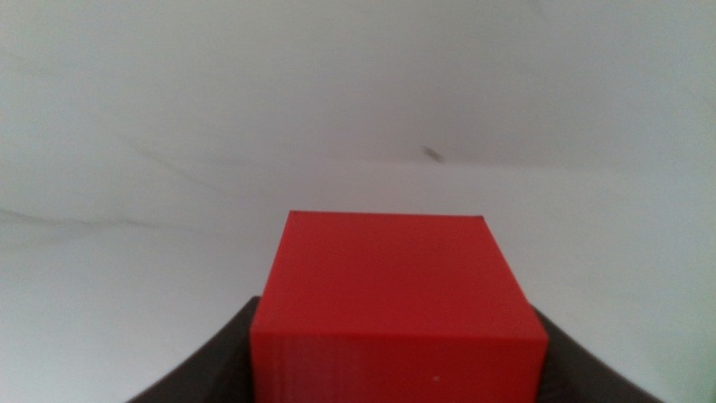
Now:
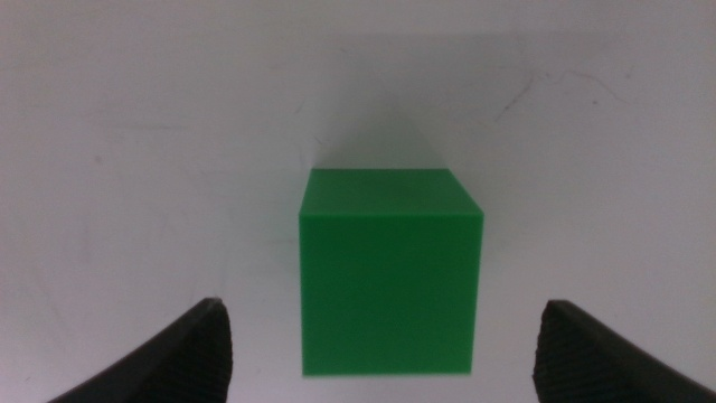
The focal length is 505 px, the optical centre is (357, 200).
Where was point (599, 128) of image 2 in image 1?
out of view
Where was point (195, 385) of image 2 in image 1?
on the gripper
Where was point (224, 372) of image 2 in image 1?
on the gripper
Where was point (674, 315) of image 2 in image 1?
out of view
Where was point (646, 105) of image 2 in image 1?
out of view
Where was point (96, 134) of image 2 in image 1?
[580, 304]
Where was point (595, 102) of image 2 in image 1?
out of view
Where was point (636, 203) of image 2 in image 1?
out of view
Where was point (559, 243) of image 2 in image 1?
out of view
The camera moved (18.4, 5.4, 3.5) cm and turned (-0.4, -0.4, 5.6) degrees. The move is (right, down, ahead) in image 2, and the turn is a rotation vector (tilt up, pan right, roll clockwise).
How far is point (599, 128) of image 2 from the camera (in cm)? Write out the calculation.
In image 1: out of view, so can't triangulate
Depth ≈ 17.8 cm
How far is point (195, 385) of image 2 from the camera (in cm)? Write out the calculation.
In image 1: it moves with the camera, so can't triangulate
Depth ≈ 9.6 cm
